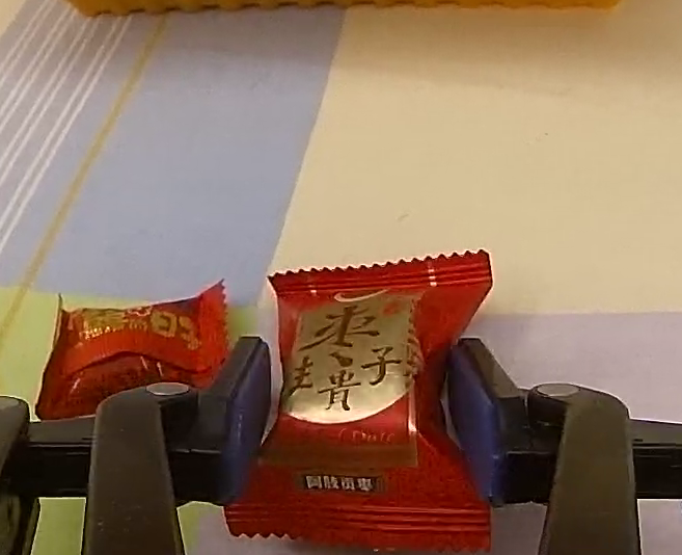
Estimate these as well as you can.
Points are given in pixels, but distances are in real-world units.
How far is it from the point at (413,287) over to the point at (520,316)? Tell me briefly.
My estimate is 4.6 cm.
How far is it from the point at (327,191) over to the point at (334,159)? Tell me briefly.
My estimate is 1.3 cm.
How far is it from the point at (164,36) over to the point at (121,133)? Tell me briefly.
My estimate is 5.0 cm.
Quick one: the point at (593,420) or the point at (520,316), which is farther out from the camera? Tell me briefly.
It would be the point at (520,316).
Say whether the point at (164,36) sits closer to the lens than the point at (327,191) does. Return a boolean.
false
How far from the camera would you say the point at (413,287) is? Tell me briefly.
Somewhere near 15.0 cm.
How far does the camera sit from the point at (334,159)? Tell me briefly.
22.4 cm.
